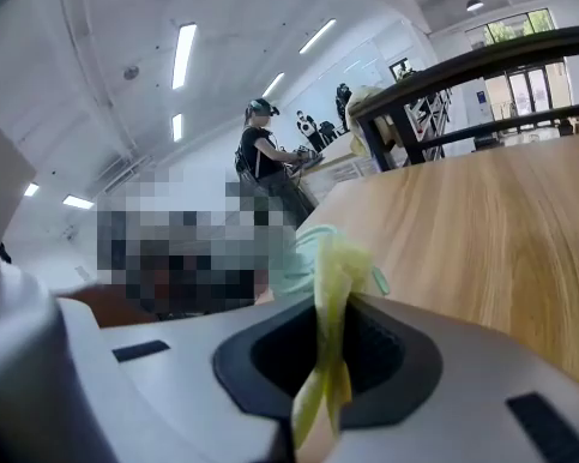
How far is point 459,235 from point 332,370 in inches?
11.80

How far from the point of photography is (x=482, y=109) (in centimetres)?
232.3

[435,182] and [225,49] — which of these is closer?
[435,182]

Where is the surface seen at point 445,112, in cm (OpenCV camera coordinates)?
(226.6, -176.6, 167.8)

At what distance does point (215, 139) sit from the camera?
464.0 centimetres

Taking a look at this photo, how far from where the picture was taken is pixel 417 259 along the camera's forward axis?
26.3cm

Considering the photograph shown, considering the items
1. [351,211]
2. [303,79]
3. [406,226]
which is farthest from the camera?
[303,79]

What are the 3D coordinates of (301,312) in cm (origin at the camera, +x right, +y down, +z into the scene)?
(0.5, 3.9, 8.6)

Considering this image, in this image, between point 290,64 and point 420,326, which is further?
point 290,64

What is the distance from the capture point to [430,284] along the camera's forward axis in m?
0.218

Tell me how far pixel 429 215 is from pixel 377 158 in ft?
1.502

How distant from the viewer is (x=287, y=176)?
1.563 metres

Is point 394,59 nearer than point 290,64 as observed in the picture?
Yes

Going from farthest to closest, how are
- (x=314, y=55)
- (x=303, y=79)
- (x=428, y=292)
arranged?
(x=303, y=79)
(x=314, y=55)
(x=428, y=292)

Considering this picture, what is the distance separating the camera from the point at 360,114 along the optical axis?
552mm

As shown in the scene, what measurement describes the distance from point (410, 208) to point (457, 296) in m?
0.241

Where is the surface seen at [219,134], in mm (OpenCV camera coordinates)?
(-2069, -2617, 4685)

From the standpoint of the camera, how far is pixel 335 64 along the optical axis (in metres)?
3.382

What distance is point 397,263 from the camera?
28.9 cm

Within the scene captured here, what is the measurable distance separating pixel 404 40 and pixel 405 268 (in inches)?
204.22

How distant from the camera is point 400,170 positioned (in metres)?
0.499

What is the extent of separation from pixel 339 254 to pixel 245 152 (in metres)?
1.590

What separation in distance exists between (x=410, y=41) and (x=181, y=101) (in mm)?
5511
